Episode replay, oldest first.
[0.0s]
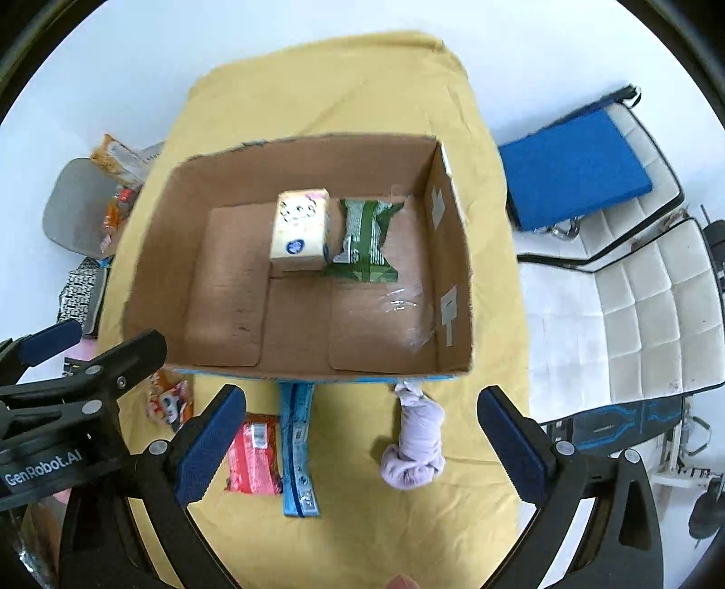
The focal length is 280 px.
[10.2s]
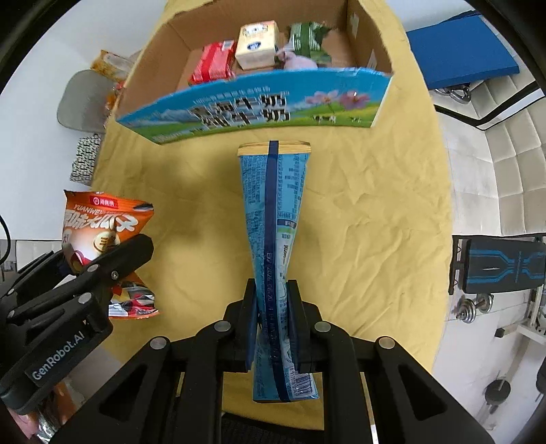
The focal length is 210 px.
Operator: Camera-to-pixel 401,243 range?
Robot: About 7.8 inches
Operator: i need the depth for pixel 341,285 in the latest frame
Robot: About 8.2 inches
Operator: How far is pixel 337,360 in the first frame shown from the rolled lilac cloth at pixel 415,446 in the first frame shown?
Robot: About 4.3 inches
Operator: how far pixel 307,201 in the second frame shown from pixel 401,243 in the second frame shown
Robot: About 4.5 inches
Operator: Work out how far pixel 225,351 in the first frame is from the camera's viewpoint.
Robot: About 10.7 inches
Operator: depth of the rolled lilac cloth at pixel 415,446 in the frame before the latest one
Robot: About 8.6 inches
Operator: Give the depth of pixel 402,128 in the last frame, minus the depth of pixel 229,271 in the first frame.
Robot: -3.6 inches
